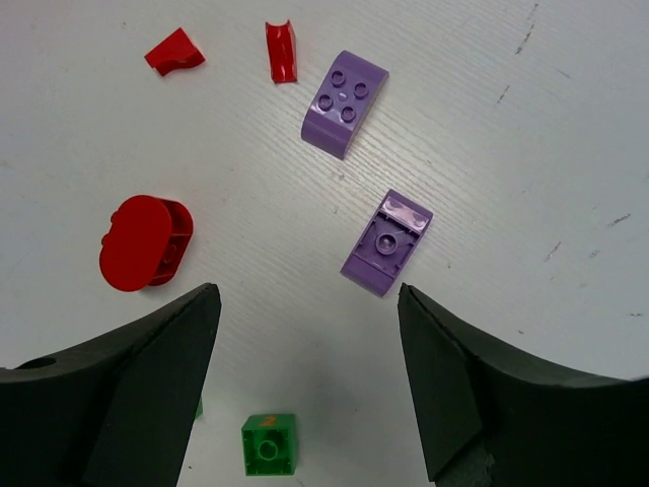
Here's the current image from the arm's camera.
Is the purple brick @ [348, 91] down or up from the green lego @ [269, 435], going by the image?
up
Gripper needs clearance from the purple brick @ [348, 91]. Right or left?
left
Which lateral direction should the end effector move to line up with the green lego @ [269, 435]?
left
